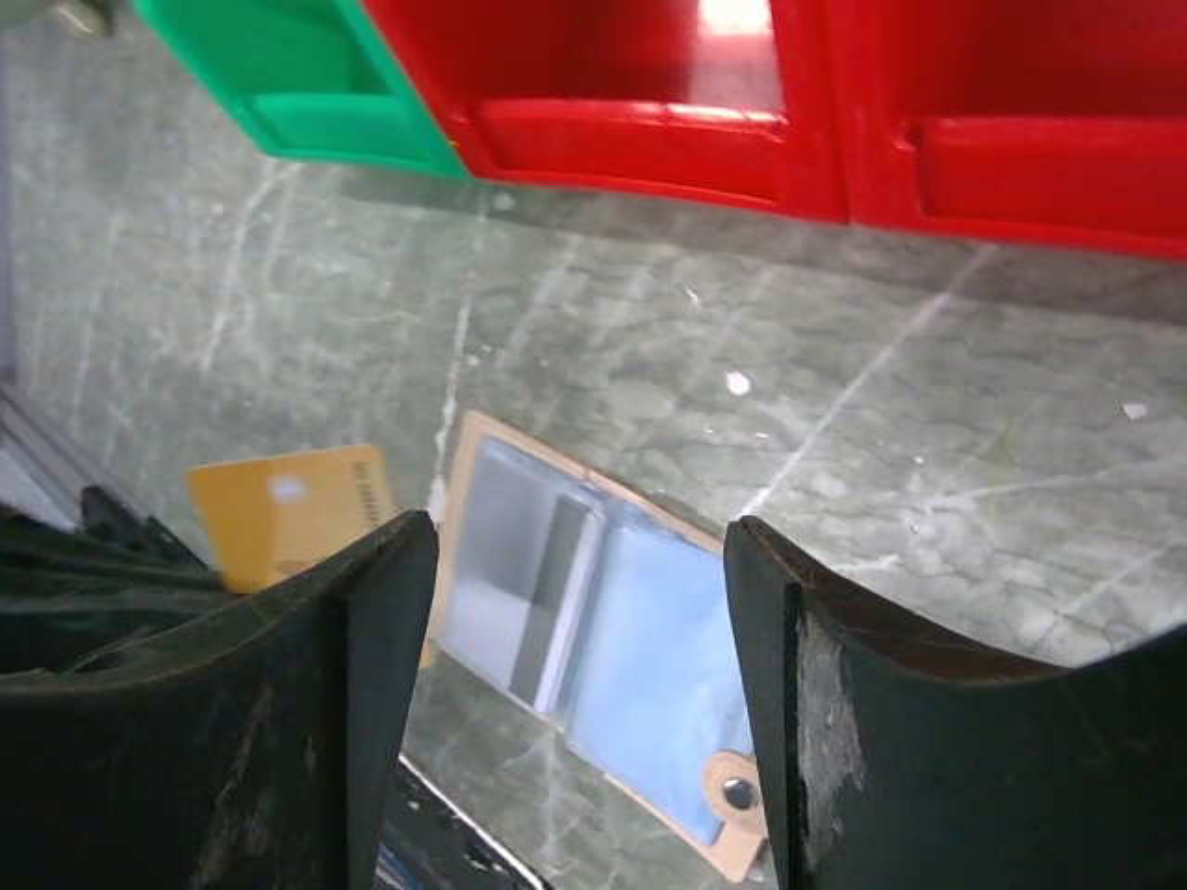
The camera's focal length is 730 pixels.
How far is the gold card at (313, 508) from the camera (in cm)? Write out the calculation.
Actual span ≈ 5.4 cm
Edge pixels: (208, 534), (388, 491)
Span in pixels = √((388 - 208)² + (534 - 491)²) = 185 px
Depth = focal length · actual span / span in pixels = 730 · 5.4 / 185 = 21.3 cm
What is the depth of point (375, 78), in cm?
29.2
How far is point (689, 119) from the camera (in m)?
0.164
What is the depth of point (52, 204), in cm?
50.7
